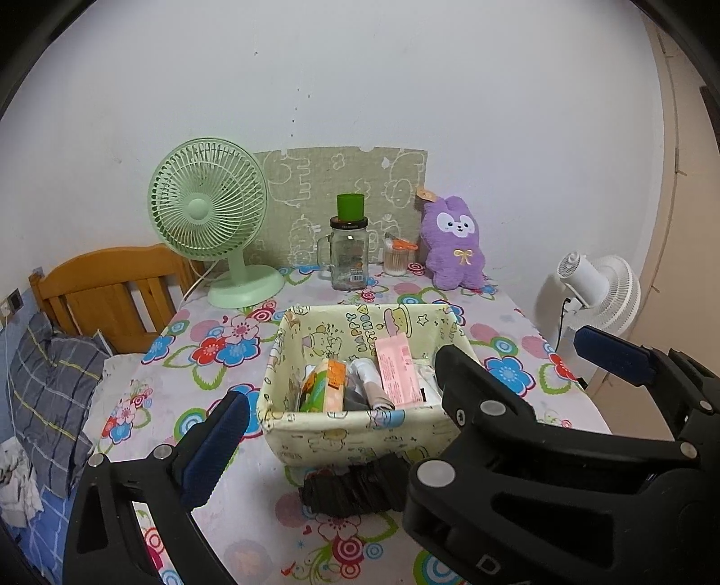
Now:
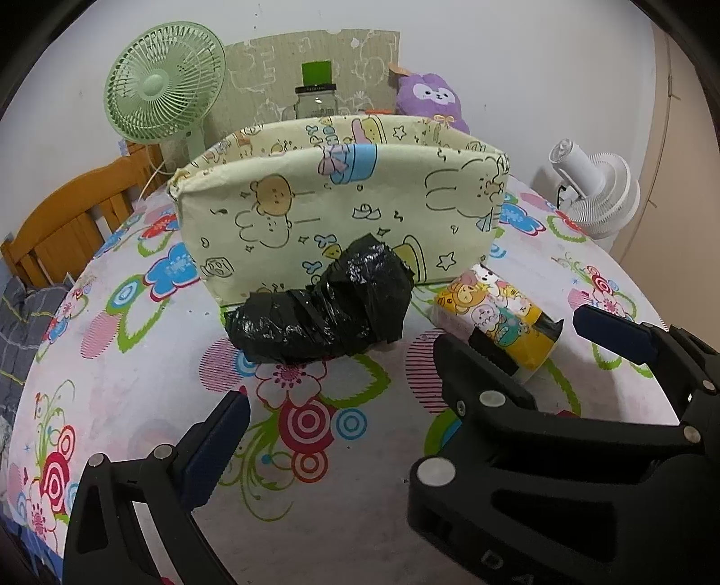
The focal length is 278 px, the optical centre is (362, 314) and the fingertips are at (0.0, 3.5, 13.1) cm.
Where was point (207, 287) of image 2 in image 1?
[270, 446]
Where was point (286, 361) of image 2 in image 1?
[336, 515]
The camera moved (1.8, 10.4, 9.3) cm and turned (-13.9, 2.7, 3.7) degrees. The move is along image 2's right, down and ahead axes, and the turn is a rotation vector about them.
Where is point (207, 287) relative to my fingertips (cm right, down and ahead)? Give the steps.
Same point in image 1: (270, 446)
Lens distortion: too large to triangulate
Depth: about 16.4 cm
Right of the camera: about -10.4 cm
Down from the camera: about -1.8 cm
Offset = (right, down, depth) - fingertips = (-10.4, -1.8, 16.4) - (0.0, 3.5, 13.1) = (-10.4, -5.3, 3.3) cm
Between the fingers? no
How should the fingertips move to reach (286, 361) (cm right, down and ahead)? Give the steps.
Same point in image 1: (336, 515)
Lens distortion: too large to triangulate
Depth: about 14.1 cm
Right of the camera = (x - centre x) * depth / focal length = (286 - 362) * 14.1 / 278 = -3.9 cm
Down from the camera = (y - centre y) * depth / focal length = (361 - 314) * 14.1 / 278 = 2.4 cm
Offset = (right, down, depth) - fingertips = (-3.9, 2.4, 14.1) - (0.0, 3.5, 13.1) = (-3.9, -1.1, 1.0) cm
Between the fingers? maybe
